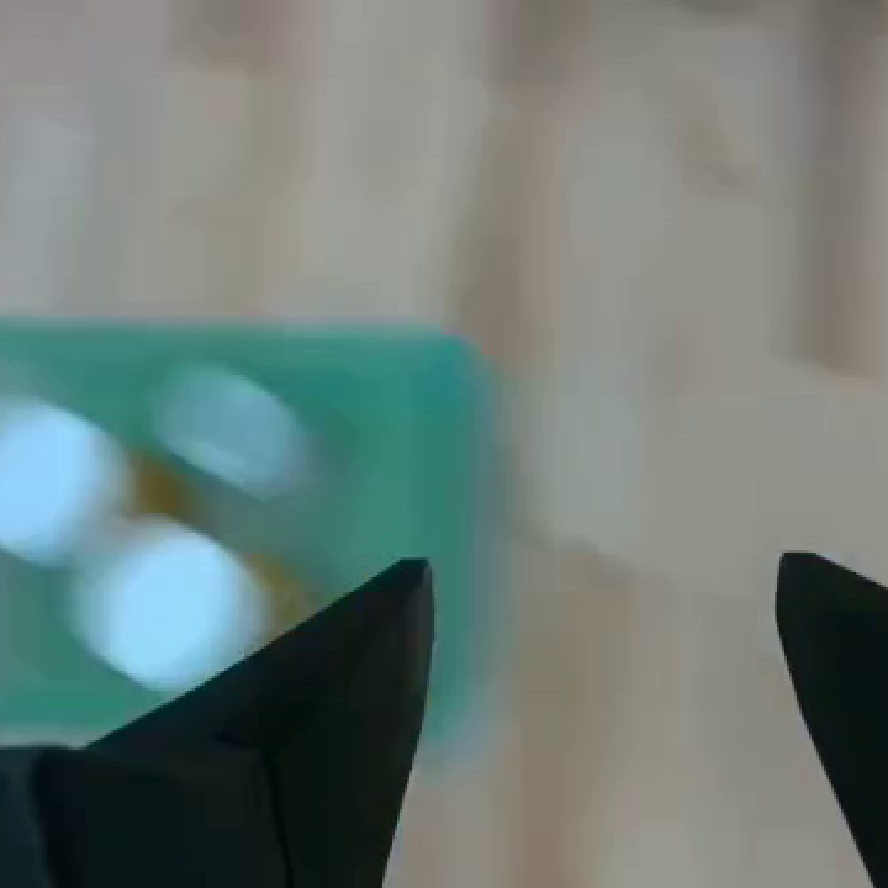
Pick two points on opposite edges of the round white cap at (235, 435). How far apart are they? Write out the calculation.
True span ≈ 3.1 cm
Edge pixels: (216, 473), (261, 385)
Apparent span = √((261 - 216)² + (473 - 385)²) = 99 px
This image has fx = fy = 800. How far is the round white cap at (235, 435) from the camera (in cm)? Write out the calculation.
Depth = focal length · true span / apparent span = 800 · 3.1 / 99 = 25.1 cm
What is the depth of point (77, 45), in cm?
35.1
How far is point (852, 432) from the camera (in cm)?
30.7
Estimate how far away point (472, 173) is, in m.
0.334
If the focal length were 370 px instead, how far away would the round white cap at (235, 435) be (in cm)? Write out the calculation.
Depth = focal length · true span / apparent span = 370 · 3.1 / 99 = 11.6 cm
